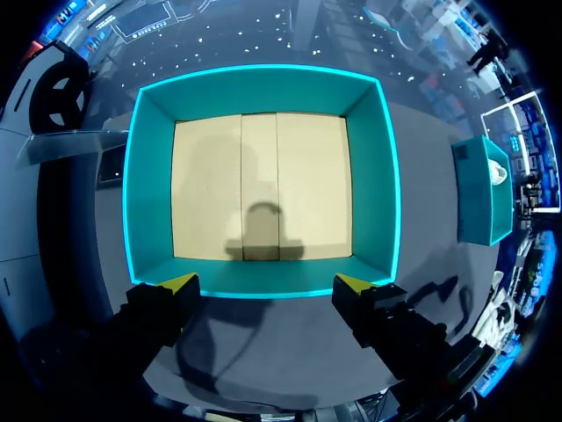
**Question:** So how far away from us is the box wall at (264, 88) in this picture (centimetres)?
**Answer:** 24.6 cm

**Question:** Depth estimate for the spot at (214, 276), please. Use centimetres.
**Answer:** 24.7 cm

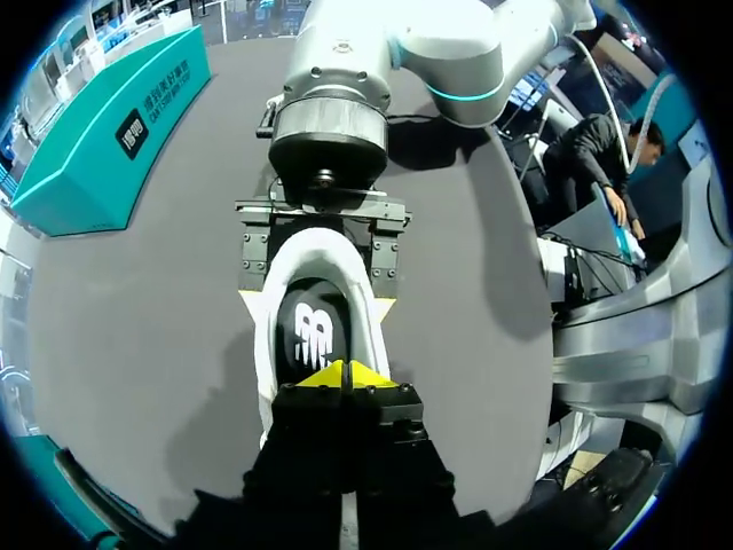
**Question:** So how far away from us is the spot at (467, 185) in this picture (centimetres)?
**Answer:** 31.6 cm

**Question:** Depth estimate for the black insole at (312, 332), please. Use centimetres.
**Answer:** 18.1 cm

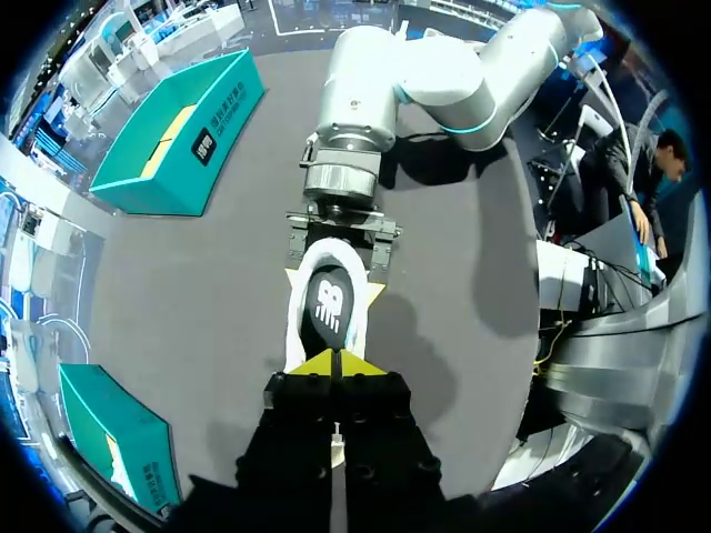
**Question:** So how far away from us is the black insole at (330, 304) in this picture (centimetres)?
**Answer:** 27.8 cm

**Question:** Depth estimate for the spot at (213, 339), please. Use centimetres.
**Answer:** 31.0 cm

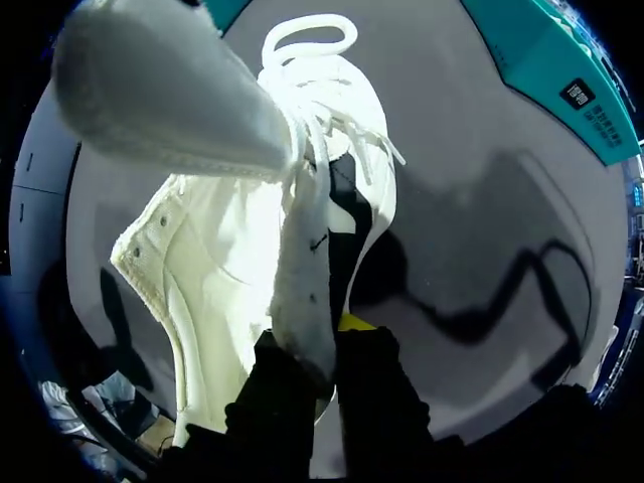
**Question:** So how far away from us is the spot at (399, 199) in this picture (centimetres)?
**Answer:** 16.4 cm

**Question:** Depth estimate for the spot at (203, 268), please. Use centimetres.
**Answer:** 18.5 cm

